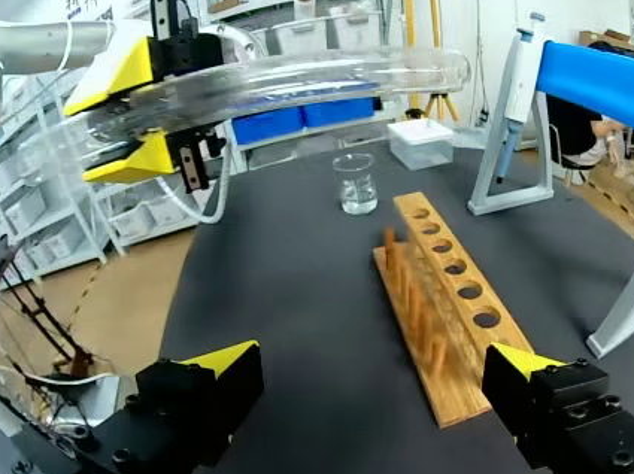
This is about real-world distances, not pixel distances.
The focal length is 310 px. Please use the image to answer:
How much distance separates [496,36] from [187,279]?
111.11 inches

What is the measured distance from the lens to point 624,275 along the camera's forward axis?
0.255 meters

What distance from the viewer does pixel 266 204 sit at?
1.990ft

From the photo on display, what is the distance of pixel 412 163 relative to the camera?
593 millimetres

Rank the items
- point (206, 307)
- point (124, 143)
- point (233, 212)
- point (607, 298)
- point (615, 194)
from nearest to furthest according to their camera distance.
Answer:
point (124, 143)
point (607, 298)
point (206, 307)
point (233, 212)
point (615, 194)

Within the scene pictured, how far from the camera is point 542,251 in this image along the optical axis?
33.8 cm

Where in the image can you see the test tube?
(325, 73)

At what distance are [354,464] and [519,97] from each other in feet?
1.361

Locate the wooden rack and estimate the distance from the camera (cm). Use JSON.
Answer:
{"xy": [451, 298], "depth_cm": 22.1}

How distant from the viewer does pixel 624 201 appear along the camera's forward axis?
1.388m

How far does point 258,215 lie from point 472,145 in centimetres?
46.5

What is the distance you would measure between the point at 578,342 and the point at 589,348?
0.051 feet

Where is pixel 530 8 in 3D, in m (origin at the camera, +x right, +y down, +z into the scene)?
(1.764, -2.083, 1.746)

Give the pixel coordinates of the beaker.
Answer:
[355,184]

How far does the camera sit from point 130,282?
187.6 centimetres

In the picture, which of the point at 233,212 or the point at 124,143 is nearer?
the point at 124,143

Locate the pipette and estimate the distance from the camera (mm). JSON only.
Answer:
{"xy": [521, 82], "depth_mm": 275}

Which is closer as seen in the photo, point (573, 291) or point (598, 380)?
point (598, 380)

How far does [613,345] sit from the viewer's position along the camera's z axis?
0.190 m

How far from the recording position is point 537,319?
263 mm

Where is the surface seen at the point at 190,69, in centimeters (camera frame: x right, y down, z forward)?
(-7.7, -9.4, 15.2)
